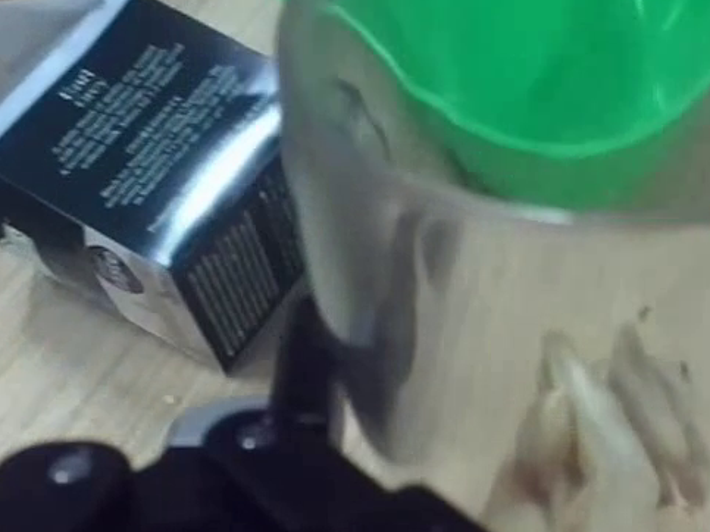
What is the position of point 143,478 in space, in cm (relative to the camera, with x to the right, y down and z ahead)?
(-2.2, 2.2, 11.7)

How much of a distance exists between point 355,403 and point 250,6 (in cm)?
28.9

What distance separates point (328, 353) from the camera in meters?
0.139

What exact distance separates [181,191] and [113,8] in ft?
0.236

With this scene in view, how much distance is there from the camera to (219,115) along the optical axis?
0.976 ft

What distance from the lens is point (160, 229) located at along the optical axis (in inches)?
11.10

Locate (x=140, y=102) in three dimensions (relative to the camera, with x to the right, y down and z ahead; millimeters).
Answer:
(-60, -46, 305)

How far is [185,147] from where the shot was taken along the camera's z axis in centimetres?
29.4

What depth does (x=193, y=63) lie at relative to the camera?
1.011ft

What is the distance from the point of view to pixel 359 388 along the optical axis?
13.8 centimetres

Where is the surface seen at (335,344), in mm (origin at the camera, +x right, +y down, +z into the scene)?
(-2, 10, 140)

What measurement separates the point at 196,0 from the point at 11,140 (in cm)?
12.7

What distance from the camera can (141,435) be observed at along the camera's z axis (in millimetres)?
329

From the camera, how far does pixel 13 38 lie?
0.330 meters

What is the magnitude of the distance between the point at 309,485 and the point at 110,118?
0.214m

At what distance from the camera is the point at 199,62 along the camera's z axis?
12.14 inches
